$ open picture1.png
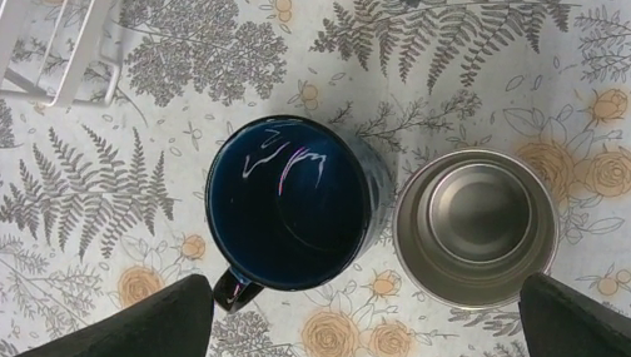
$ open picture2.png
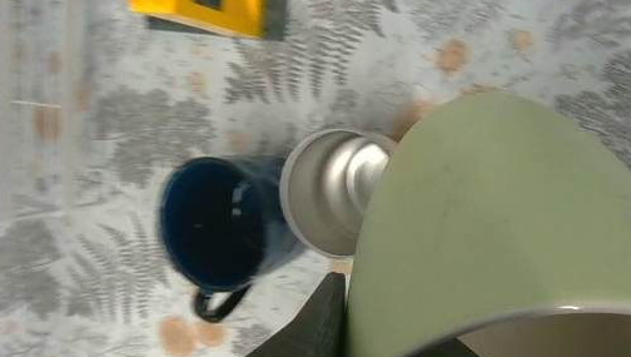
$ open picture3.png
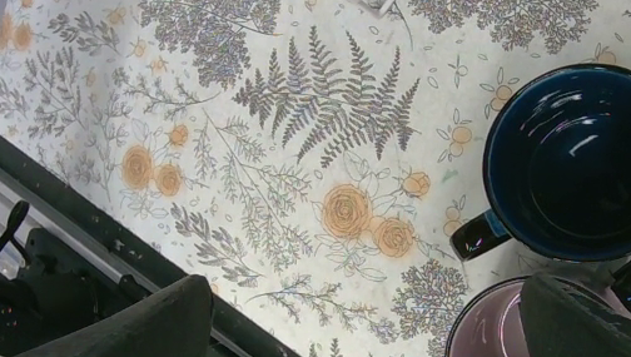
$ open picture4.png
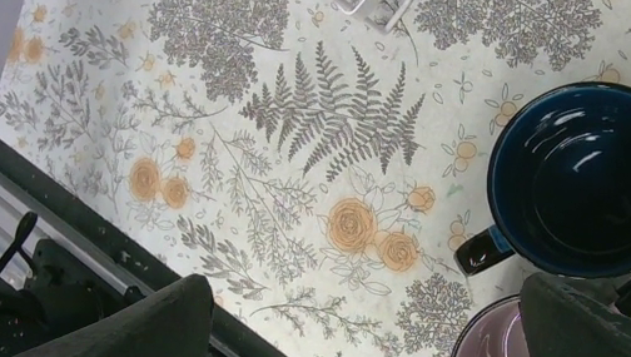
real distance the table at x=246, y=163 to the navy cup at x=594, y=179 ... 26.1 cm
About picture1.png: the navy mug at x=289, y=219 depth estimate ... 35.7 cm
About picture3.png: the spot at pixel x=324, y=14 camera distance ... 40.8 cm
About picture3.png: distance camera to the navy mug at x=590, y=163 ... 29.9 cm
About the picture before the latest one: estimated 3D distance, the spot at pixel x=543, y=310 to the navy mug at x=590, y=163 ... 20.7 cm
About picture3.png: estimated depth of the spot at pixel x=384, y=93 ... 37.8 cm
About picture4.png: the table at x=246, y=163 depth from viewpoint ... 44.6 cm
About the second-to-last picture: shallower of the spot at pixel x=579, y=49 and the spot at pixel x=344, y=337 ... the spot at pixel x=579, y=49
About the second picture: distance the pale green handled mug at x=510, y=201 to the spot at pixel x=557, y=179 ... 1.2 cm
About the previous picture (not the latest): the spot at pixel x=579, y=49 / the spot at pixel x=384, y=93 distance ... 12.7 cm
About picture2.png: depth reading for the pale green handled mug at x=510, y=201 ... 9.8 cm
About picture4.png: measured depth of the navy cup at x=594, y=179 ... 29.9 cm
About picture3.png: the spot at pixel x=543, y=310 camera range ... 12.3 cm
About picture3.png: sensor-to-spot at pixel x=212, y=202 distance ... 45.4 cm
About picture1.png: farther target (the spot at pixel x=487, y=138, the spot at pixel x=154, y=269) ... the spot at pixel x=154, y=269
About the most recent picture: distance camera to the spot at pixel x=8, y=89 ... 63.0 cm
